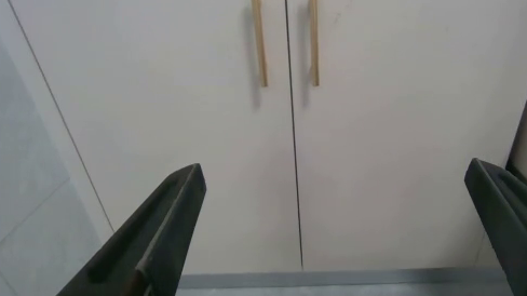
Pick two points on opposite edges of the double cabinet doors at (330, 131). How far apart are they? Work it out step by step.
True size ≈ 78.9 cm
Edge pixels: (69, 131), (514, 131)
Size in pixels = 514 - 69 = 445 px
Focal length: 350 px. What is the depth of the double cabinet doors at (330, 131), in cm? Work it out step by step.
Distance from the camera = focal length * true size / size in pixels = 350 * 78.9 / 445 = 62.1 cm
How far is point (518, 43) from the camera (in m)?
0.536
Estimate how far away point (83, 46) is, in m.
0.525
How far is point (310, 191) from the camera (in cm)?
69.5
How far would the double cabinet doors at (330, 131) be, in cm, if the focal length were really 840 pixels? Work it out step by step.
Distance from the camera = focal length * true size / size in pixels = 840 * 78.9 / 445 = 148.9 cm
